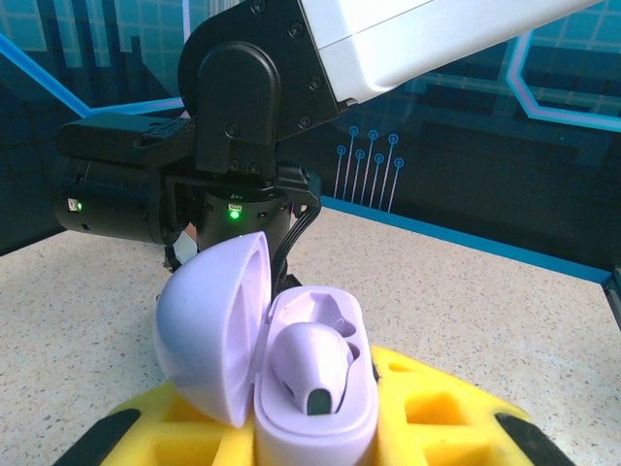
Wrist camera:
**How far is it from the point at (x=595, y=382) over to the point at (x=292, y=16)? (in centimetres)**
Approx. 43.0 cm

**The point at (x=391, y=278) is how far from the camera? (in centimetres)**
Approx. 50.1 cm

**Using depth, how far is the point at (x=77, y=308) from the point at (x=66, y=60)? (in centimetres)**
Approx. 31.9 cm

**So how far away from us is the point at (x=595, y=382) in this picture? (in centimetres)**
Approx. 36.8 cm

